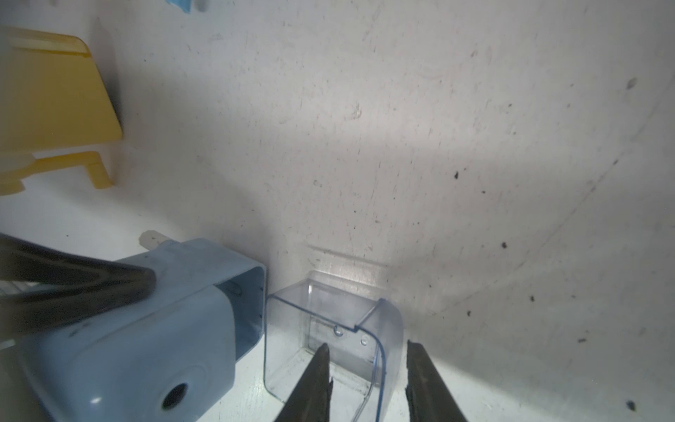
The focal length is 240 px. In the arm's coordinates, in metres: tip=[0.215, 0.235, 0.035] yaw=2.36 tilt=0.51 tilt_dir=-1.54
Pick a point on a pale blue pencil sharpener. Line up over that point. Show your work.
Pale blue pencil sharpener: pixel (141, 362)
Going straight down, the gripper lands at: (373, 329)
Offset right in the image ≈ -0.066 m
Offset up in the image ≈ 0.004 m
Image right, in the arm's axes = (cos(yaw), sin(yaw)) = (cos(2.36), sin(2.36)) = (-0.710, 0.704)
Image up, in the arm's axes = (-sin(yaw), cos(yaw)) = (-0.704, -0.710)
Move = offset right × image right + offset up × image up = -0.066 × (-0.710, 0.704) + 0.004 × (-0.704, -0.710) = (0.044, -0.049) m
Target = tip + move = (0.215, 0.235) + (0.044, -0.049) = (0.259, 0.186) m
Length of the move = √(0.044² + (-0.049)²) = 0.066 m
Lined up before moving (within 0.02 m)? 0.066 ≥ 0.02, so no
